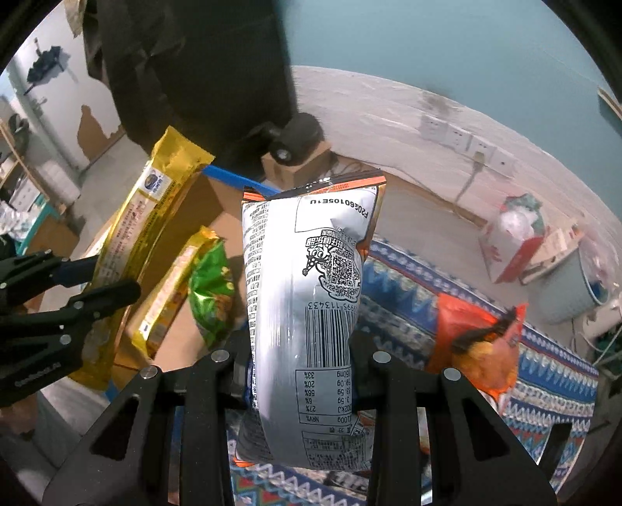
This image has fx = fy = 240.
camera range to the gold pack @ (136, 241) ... 5.2 inches
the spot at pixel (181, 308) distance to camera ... 12.8 inches
